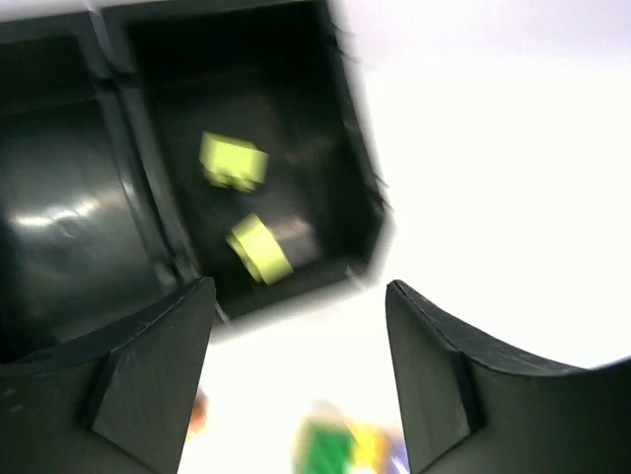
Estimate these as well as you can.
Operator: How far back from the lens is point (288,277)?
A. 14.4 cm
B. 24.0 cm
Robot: B
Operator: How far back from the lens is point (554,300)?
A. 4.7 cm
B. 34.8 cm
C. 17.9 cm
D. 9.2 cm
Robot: B
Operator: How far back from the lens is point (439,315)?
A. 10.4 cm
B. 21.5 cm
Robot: A
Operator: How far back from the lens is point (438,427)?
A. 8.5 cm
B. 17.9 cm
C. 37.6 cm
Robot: A
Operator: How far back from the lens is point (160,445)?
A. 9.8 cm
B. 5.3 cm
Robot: A
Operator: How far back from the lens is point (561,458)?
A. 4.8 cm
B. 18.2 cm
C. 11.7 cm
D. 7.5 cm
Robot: A
